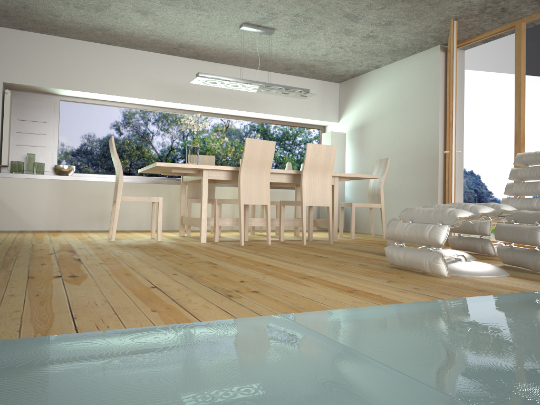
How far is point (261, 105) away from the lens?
23.5 feet

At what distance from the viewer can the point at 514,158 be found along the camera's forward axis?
4654 millimetres

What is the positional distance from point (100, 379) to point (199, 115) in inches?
162

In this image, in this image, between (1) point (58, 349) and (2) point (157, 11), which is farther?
(2) point (157, 11)

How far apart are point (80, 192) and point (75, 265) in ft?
11.4

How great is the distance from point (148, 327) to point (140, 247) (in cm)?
261

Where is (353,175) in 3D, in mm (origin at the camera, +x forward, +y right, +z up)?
(5150, 921, 139)

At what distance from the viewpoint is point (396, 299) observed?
200 centimetres

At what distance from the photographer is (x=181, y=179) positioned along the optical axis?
5442 mm

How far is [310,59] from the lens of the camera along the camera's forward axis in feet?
21.6

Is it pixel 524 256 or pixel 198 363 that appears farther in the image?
pixel 524 256

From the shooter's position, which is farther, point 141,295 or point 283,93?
point 283,93

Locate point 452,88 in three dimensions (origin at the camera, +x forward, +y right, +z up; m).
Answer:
(5.00, 1.95, 1.06)

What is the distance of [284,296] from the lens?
200 centimetres

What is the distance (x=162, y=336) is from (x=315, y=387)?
0.54m

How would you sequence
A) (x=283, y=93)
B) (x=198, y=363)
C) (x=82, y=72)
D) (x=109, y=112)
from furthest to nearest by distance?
(x=109, y=112) → (x=82, y=72) → (x=283, y=93) → (x=198, y=363)

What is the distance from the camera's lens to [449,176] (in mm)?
4999

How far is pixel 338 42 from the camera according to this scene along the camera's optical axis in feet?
19.3

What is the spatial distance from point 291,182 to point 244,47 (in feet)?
7.23

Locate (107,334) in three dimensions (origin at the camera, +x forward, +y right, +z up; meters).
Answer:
(1.36, -0.47, -0.42)

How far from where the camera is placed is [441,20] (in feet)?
16.7

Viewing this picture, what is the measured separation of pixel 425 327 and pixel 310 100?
6.31 m

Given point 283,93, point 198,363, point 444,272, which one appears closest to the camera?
point 198,363
